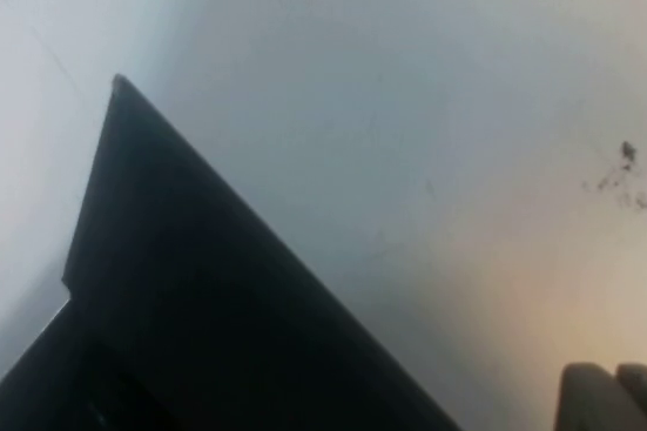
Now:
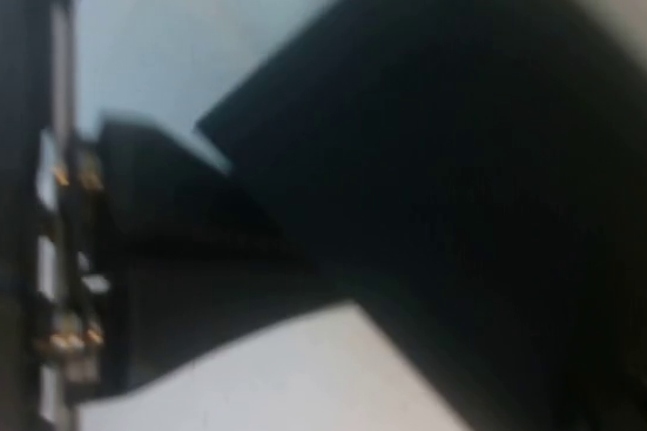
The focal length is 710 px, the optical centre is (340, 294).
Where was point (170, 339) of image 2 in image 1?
out of view
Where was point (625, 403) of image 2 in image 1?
on the gripper
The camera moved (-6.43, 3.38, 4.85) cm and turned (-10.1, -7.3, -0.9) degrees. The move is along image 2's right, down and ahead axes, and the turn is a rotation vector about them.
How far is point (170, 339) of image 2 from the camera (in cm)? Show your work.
Match in image 1: out of view, so can't triangulate
Estimated depth ≈ 14.7 cm
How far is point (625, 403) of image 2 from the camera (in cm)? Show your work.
Match in image 1: it moves with the camera, so can't triangulate
Estimated depth ≈ 10.4 cm
